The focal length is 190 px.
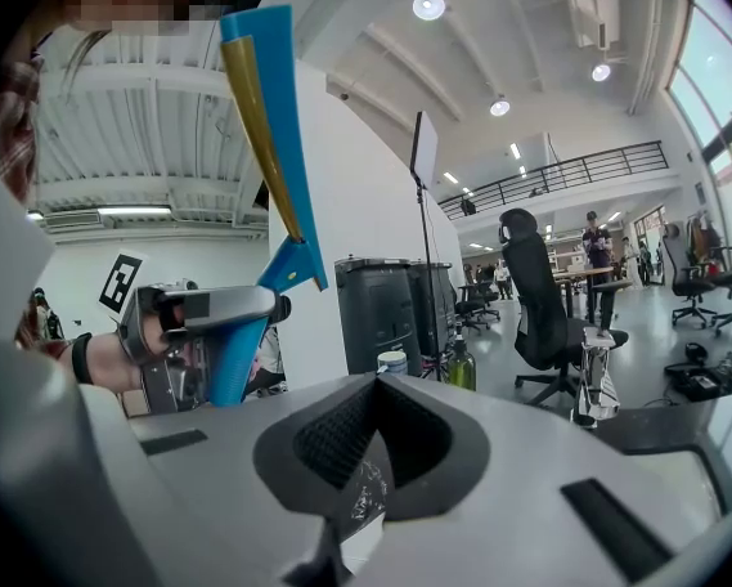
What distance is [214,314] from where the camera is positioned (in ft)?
0.425

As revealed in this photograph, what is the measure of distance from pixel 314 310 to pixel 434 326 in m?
0.641

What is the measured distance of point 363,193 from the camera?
83.22 inches

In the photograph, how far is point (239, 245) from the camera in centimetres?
377.8

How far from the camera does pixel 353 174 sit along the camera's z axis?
205.5 centimetres

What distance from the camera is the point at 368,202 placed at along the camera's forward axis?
2.149 m

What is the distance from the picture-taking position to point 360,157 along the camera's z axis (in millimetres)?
2220

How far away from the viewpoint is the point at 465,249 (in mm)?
6105

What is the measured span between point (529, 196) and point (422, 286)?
522.1 cm

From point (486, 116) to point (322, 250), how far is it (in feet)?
22.889

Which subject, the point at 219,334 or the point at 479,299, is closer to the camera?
the point at 219,334

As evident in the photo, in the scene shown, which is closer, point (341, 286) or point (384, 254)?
point (341, 286)

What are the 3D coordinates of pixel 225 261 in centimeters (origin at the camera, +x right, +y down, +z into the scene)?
(-294.6, -62.7, 357.1)

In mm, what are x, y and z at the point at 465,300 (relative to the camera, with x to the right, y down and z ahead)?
(1672, 132, 3042)

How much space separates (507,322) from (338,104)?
4.387 meters

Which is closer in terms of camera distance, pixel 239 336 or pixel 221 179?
pixel 239 336

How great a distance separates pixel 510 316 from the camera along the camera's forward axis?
3.236m

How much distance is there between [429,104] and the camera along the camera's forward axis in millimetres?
4139

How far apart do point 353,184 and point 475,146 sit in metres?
5.546

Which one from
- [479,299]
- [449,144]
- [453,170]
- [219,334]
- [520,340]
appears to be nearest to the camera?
[219,334]

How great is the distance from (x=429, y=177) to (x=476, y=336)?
92.35 inches

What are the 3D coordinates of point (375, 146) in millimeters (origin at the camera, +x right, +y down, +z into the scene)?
(112, -2240, 2496)

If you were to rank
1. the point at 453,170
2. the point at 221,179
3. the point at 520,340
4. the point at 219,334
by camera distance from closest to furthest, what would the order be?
the point at 219,334
the point at 520,340
the point at 221,179
the point at 453,170
